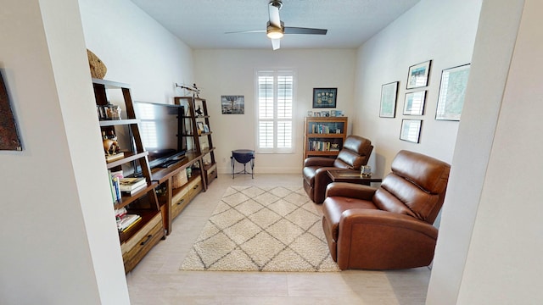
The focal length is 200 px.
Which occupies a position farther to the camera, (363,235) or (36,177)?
(363,235)

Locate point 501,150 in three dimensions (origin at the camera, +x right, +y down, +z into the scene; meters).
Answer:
(0.87, -0.01, 0.75)

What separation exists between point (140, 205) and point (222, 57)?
11.2 feet

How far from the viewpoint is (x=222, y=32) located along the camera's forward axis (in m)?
3.36

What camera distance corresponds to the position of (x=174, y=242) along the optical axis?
2.27 meters

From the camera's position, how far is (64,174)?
83 cm

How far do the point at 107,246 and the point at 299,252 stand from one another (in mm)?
1679

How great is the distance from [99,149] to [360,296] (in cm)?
205

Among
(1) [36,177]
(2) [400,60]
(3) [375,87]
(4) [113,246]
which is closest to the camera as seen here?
(1) [36,177]

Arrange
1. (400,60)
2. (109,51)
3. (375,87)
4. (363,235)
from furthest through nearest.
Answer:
(375,87), (400,60), (109,51), (363,235)

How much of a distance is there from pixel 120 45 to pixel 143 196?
5.76ft

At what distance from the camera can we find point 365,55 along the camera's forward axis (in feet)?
12.8

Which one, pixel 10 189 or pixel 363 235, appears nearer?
pixel 10 189

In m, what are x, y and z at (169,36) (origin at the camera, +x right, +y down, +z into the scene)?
(-1.73, -1.97, 3.35)

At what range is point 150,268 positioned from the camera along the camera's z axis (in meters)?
1.90

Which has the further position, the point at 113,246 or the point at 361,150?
the point at 361,150

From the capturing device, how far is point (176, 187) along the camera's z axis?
113 inches

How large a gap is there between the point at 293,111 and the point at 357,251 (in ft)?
11.0

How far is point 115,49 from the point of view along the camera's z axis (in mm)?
2189

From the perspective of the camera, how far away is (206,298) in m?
1.59

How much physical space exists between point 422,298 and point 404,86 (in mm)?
2432

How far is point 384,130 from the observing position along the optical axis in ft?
10.5

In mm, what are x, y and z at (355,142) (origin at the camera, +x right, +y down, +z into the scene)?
(1424, -165, 3348)
